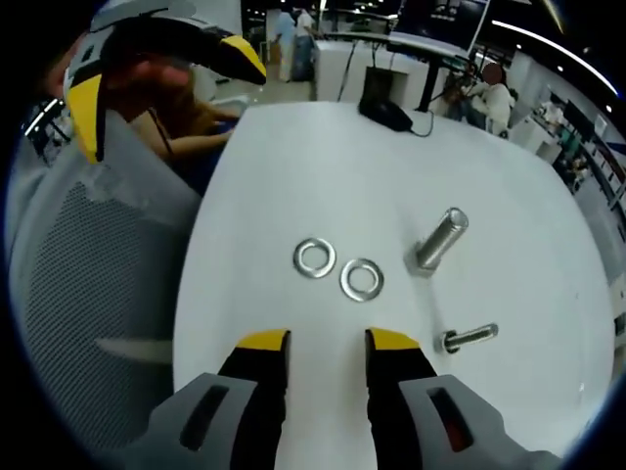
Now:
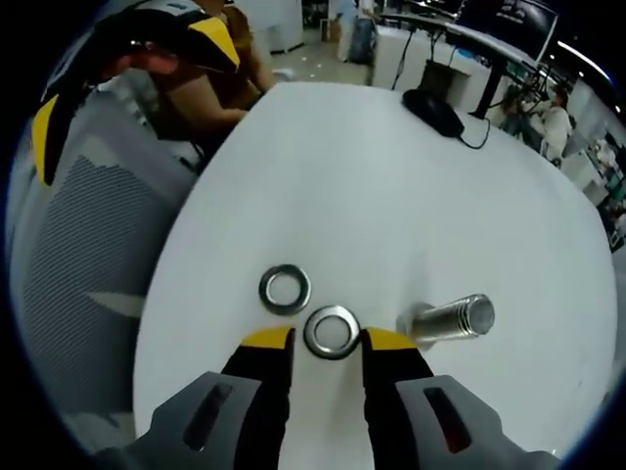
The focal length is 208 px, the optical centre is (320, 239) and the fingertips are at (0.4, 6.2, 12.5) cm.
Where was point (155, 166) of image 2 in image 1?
[161, 188]
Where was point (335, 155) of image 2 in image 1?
[319, 158]
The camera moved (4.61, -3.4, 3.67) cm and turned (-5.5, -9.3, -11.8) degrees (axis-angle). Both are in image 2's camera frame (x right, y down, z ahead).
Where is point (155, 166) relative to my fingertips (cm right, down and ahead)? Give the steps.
In image 1: (161, 188)
Lens distortion: too large to triangulate
Estimated depth ≈ 15.9 cm
Right of the camera ≈ -17.7 cm
Down from the camera ≈ -7.7 cm
Offset = (right, down, depth) − fingertips = (-17.7, -7.7, 15.9) − (0.4, 6.2, 12.5) = (-18.1, -13.9, 3.4) cm
Is that point where the fingertips would close? no
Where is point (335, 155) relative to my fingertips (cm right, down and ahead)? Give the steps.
In image 1: (319, 158)
Lens distortion: small
Without the rotation = (319, 158) rotated by (5.5, 9.3, 11.8) degrees = (373, 137)
Parallax in x = 373 − 335 = 38 px
Pixels from centre = 373 − 320 = 53 px
Depth = (focal length × move right − pixels from centre × move ahead) / parallax = (208 × 4.61 − 53 × 3.67) / 38 = (958.88 − 194.51) / 38 = 764.37 / 38 = 20.1 cm
Right of the camera ≈ 1.6 cm
Down from the camera ≈ -8.6 cm
Offset = (right, down, depth) − fingertips = (1.6, -8.6, 20.1) − (0.4, 6.2, 12.5) = (1.2, -14.8, 7.6) cm
Is that point where the fingertips would close? no
